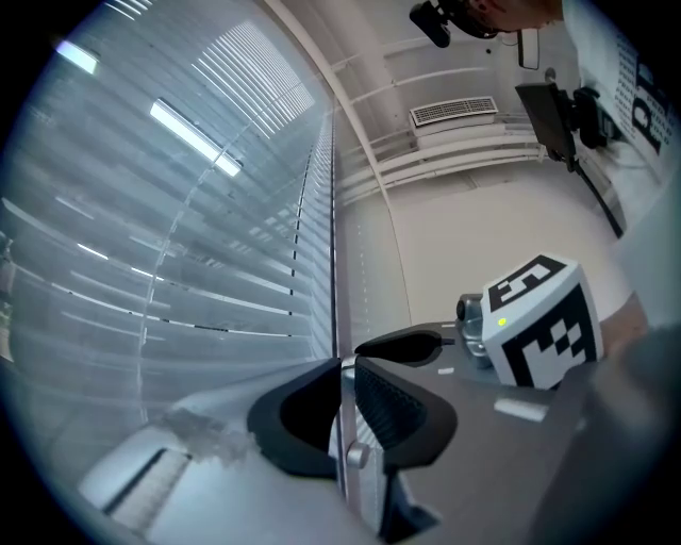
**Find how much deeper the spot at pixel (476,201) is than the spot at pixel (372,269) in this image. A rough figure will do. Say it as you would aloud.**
Ninety centimetres

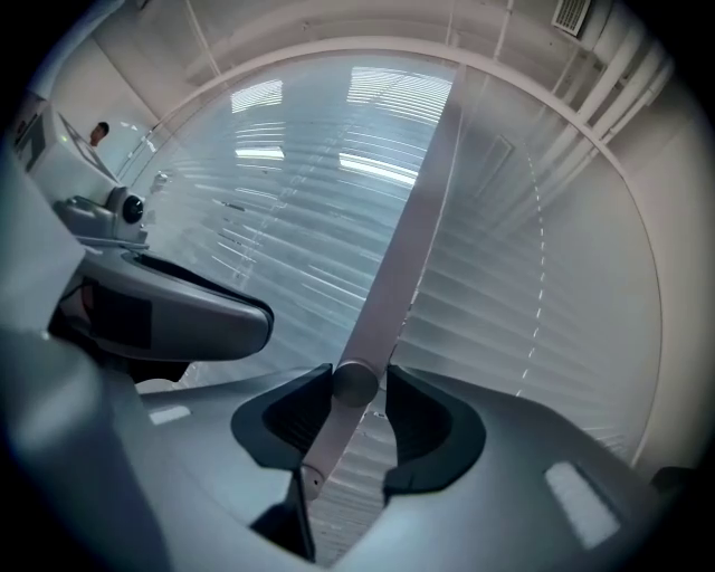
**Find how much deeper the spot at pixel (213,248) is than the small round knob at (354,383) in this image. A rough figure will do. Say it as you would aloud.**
Nine centimetres

